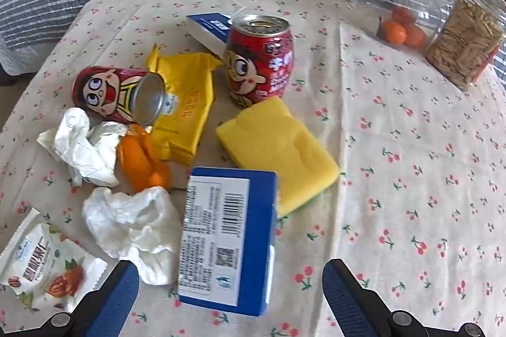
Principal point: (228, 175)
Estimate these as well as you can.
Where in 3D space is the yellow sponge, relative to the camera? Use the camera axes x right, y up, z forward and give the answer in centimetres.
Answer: 2.4, 3.9, 20.6
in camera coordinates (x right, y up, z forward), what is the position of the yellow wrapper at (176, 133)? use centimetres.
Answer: -4.9, 5.0, 23.6
